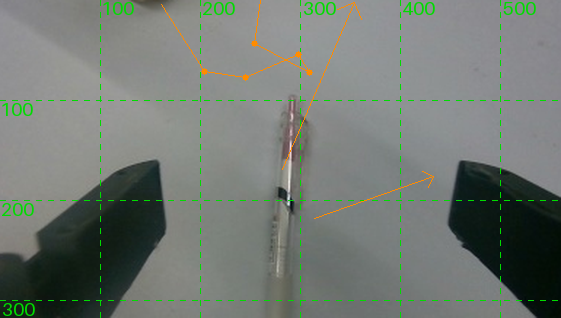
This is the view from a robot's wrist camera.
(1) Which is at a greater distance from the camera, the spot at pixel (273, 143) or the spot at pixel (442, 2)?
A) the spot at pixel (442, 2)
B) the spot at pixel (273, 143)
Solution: A)
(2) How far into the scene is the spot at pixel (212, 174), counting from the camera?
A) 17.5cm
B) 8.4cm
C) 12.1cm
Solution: A)
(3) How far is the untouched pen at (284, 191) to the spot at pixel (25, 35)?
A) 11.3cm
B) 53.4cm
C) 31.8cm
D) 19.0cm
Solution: D)
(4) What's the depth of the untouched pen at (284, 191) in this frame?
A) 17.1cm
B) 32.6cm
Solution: A)
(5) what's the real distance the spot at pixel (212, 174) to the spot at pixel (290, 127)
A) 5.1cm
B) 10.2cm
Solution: A)
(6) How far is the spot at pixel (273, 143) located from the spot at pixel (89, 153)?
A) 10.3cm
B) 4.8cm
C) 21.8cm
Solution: A)
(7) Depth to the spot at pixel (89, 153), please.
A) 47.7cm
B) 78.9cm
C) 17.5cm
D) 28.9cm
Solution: C)
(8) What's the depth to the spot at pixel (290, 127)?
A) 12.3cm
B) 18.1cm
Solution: B)
